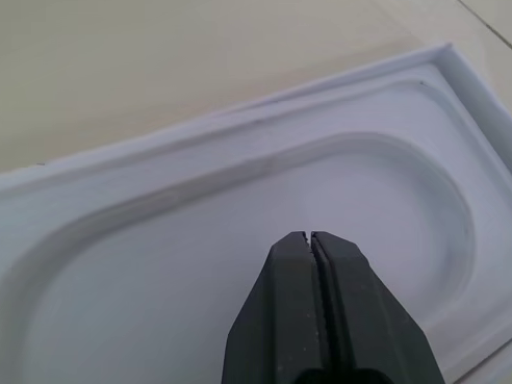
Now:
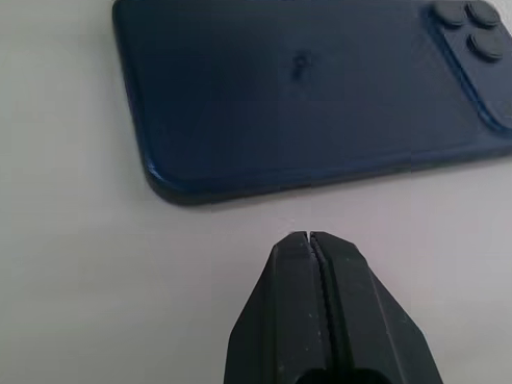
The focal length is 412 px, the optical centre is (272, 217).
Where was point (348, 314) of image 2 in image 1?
on the gripper
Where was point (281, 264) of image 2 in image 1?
on the gripper
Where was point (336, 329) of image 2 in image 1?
on the gripper
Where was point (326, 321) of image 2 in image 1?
on the gripper
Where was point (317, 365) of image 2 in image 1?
on the gripper
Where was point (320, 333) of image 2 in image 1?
on the gripper
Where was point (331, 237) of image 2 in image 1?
on the gripper
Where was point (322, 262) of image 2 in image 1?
on the gripper
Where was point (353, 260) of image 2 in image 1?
on the gripper
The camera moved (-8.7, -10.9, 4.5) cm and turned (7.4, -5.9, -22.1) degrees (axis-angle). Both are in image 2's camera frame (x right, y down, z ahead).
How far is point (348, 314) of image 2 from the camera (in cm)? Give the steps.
Same point in image 1: it moves with the camera, so can't triangulate
Depth by eye ~ 6.3 cm
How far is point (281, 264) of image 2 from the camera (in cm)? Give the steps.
Same point in image 1: it moves with the camera, so can't triangulate
Depth by eye ~ 7.5 cm
